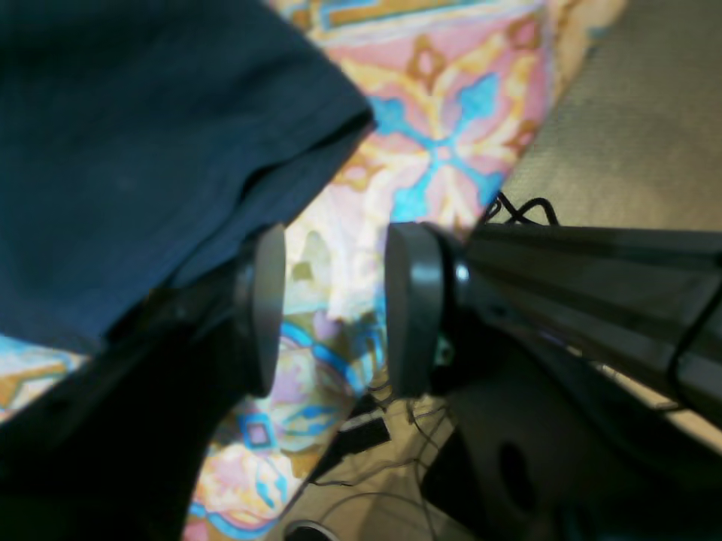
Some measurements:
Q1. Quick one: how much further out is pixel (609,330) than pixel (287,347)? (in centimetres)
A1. 3.4

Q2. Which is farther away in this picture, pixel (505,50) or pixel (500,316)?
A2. pixel (505,50)

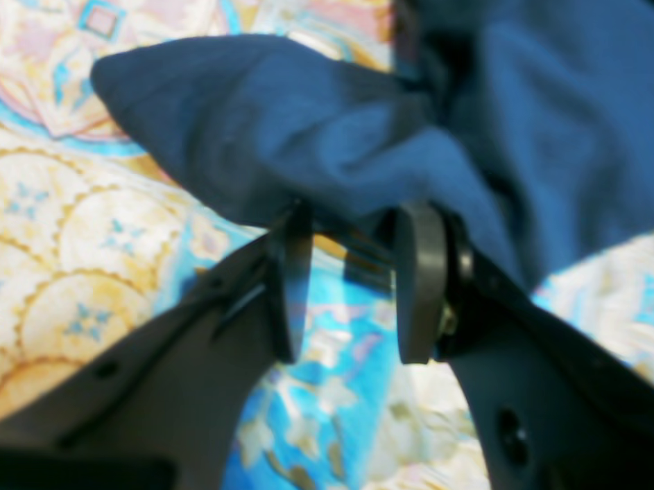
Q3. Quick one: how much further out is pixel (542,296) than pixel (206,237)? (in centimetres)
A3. 2.7

